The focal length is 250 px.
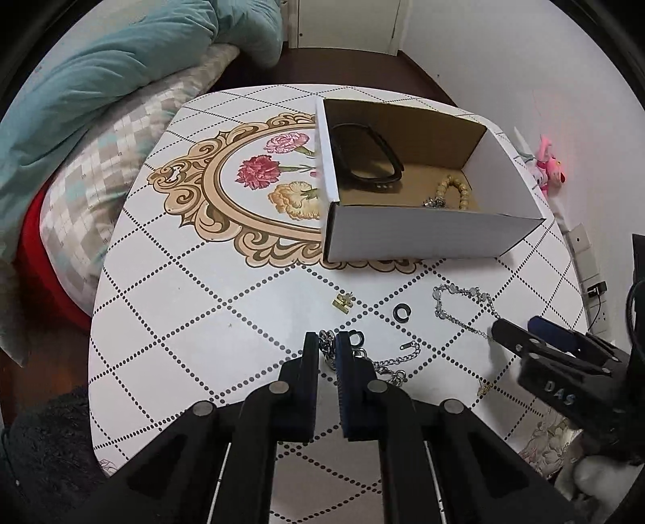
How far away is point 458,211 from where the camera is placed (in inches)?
5.07

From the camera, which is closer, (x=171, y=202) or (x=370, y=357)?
(x=370, y=357)

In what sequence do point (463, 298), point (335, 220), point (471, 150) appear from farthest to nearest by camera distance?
1. point (471, 150)
2. point (463, 298)
3. point (335, 220)

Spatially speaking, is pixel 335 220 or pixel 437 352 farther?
pixel 437 352

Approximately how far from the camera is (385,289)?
182 mm

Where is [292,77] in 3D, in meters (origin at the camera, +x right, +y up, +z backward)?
(-0.193, 1.163, -1.118)

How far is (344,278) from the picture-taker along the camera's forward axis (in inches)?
7.19

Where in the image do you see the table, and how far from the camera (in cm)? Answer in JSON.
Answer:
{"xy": [201, 322], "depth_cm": 16.2}

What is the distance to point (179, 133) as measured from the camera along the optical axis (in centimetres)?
24.4

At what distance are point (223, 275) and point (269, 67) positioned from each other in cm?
126.0

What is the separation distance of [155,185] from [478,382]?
1.178 feet

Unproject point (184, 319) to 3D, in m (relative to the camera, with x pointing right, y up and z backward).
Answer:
(-0.105, -0.034, -0.161)

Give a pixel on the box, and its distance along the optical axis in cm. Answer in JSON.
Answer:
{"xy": [423, 238], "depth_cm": 15.9}

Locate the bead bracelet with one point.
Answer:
(453, 193)

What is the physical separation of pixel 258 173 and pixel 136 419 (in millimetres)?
245

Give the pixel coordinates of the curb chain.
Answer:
(386,362)

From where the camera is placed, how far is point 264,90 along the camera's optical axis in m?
0.287

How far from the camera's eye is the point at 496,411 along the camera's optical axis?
0.146m

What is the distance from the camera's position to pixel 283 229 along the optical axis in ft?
0.639

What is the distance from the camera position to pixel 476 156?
210mm
